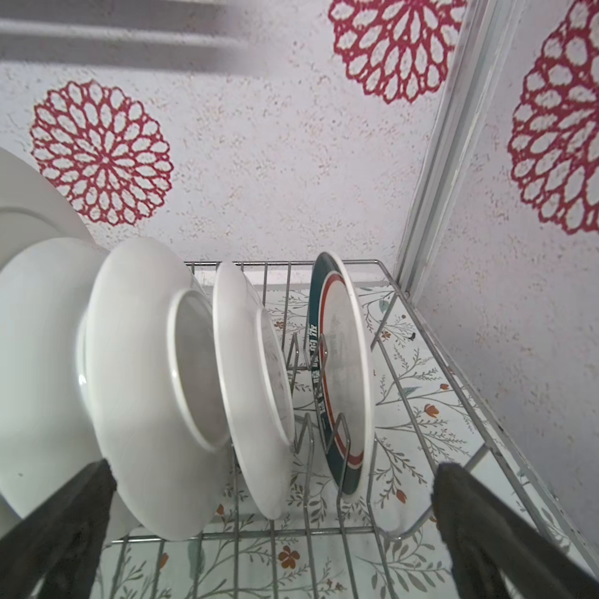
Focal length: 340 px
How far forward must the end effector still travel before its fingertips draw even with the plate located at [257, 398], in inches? Roughly 3.7 in
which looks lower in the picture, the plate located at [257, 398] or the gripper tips The gripper tips
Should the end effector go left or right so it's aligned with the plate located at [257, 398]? Left
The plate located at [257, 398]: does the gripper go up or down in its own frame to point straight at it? Down
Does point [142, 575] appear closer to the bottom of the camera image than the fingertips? Yes
